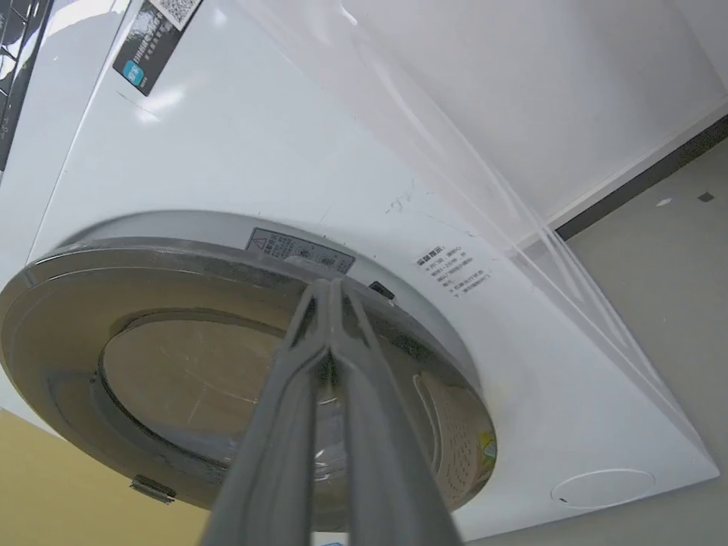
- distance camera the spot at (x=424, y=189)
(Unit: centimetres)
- The camera is 23.5 cm from the spot at (x=424, y=189).
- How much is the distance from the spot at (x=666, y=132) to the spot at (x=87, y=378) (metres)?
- My estimate is 0.968 m.
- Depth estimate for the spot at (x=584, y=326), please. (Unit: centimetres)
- I'd say 32.0 cm.
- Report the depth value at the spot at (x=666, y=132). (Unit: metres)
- Its depth is about 0.702 m.
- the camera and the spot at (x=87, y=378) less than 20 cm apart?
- no
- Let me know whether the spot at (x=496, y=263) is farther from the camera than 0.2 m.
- yes
